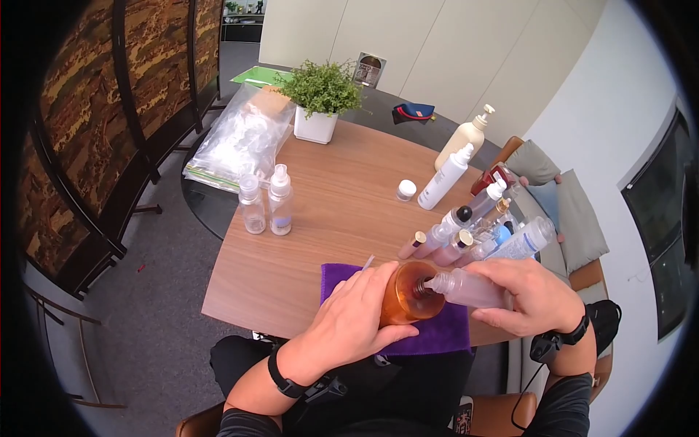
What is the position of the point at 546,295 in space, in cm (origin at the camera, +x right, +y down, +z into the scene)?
(19.0, 8.0, 15.5)

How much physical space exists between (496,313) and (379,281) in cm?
13.9

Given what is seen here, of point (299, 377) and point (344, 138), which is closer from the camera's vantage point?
point (299, 377)

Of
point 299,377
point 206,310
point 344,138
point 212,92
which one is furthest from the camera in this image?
point 212,92

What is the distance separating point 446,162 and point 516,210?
0.487m

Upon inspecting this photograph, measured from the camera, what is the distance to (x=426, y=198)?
0.485m

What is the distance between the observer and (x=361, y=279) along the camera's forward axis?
265mm

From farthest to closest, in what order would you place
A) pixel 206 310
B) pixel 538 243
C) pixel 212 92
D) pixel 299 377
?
1. pixel 212 92
2. pixel 538 243
3. pixel 206 310
4. pixel 299 377

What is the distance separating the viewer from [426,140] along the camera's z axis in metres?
0.748

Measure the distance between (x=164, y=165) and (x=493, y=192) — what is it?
62.31 inches

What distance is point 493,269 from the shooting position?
20.0 cm

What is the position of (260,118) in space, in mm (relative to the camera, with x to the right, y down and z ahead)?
(-204, -201, 402)

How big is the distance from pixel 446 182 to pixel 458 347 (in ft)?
1.081

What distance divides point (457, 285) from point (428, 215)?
313 millimetres

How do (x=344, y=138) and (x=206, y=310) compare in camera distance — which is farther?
(x=344, y=138)

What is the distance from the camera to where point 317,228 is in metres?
0.398

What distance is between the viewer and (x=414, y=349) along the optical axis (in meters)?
0.316

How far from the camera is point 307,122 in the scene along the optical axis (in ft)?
1.540

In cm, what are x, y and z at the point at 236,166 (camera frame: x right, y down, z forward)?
(-24.3, -9.7, 39.1)

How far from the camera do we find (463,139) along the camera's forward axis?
49.2cm

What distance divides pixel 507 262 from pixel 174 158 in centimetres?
161.2

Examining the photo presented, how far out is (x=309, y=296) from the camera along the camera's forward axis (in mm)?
322
